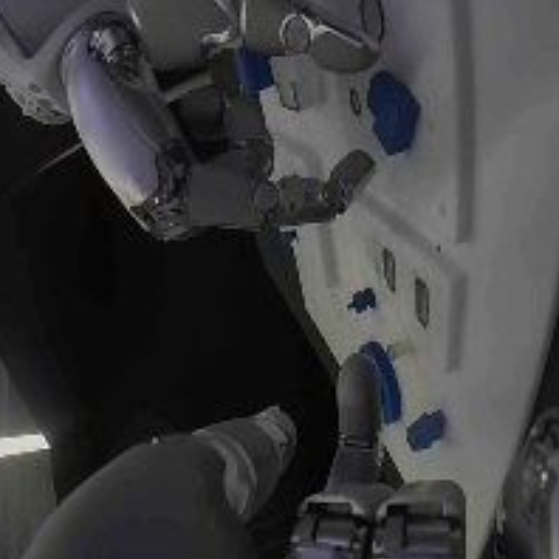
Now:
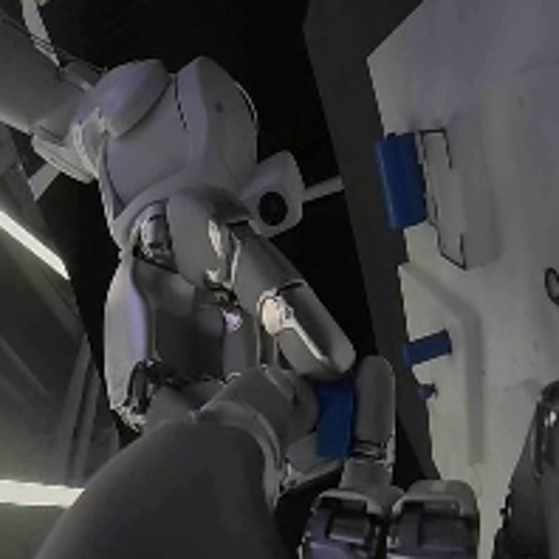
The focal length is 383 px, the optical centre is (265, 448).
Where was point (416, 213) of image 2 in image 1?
[265, 79]
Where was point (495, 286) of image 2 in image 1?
[325, 121]
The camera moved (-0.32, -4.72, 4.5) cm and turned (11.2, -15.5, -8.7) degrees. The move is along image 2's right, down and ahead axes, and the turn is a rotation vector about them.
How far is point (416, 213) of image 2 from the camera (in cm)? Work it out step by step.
Match in image 1: (265, 79)
Lens distortion: too large to triangulate
Depth by eye ≈ 24.0 cm
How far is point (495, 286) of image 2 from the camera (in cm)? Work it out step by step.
Match in image 1: (325, 121)
Lens distortion: too large to triangulate
Depth by eye ≈ 18.2 cm
